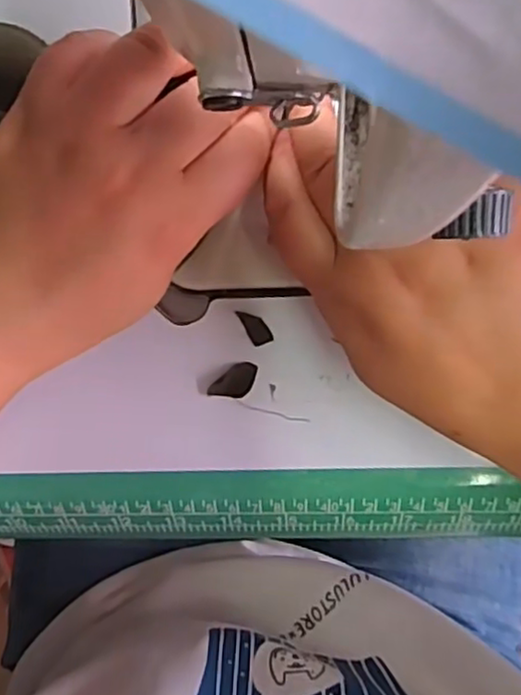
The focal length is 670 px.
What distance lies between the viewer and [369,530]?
0.30m

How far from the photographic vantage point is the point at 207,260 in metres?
0.27

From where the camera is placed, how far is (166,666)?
1.031 feet

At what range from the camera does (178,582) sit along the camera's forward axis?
1.440 feet

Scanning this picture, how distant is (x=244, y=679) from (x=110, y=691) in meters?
0.06

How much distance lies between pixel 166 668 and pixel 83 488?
0.10m

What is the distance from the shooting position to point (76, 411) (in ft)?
0.93

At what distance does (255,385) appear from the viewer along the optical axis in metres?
0.28

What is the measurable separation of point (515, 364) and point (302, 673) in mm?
190

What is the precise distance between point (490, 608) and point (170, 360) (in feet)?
1.07

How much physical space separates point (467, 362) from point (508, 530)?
0.12 meters

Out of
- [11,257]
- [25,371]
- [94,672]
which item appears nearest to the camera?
[11,257]

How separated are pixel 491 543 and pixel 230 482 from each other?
260 millimetres

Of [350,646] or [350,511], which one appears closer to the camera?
[350,511]

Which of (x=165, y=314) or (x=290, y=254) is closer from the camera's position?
(x=290, y=254)

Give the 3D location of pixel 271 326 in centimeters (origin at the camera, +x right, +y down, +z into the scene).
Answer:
(0.4, -0.9, 27.8)

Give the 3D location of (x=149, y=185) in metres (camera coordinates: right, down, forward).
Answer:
(-0.035, -0.050, 0.209)

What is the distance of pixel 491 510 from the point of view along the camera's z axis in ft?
0.96

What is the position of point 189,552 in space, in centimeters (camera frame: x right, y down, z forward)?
(-4.9, 14.0, 45.7)

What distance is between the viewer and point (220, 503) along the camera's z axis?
296mm

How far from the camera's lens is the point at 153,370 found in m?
0.28

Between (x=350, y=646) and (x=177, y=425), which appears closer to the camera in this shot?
(x=177, y=425)

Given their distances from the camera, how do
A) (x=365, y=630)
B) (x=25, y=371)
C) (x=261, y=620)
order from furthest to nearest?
1. (x=261, y=620)
2. (x=365, y=630)
3. (x=25, y=371)
